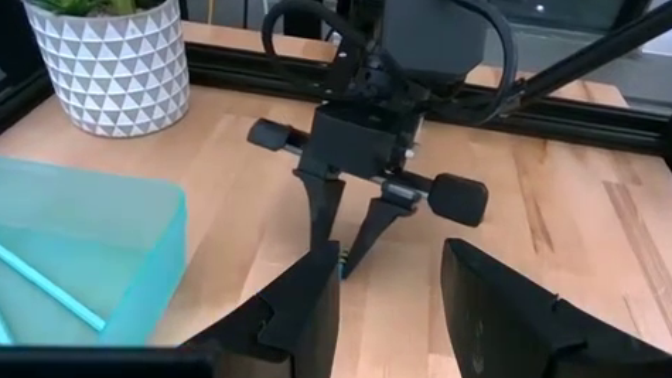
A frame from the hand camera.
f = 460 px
[request] quick check: the spot at <541, 24> or the spot at <294, 197> closer to cam?
[reply] spot at <294, 197>
[request] How much extra distance from the camera does the spot at <504, 180> have compared with the spot at <487, 303> (inches)? Digits only.
[reply] 16
[request] Find the distance between the spot at <392, 367> and the spot at <504, 180>. Report lengths in inches. Digits only.
[reply] 10
[request] How far away does the spot at <607, 46> sit from the point where this was shot (inches)? Digits only.
[reply] 18
[request] Tell me the distance from the viewpoint to the spot at <392, 367>. Report lengths in inches. Digits only.
[reply] 12
[request] how far away is the spot at <160, 101> from the camera in this shot
Report lengths in inches. Digits only.
[reply] 19
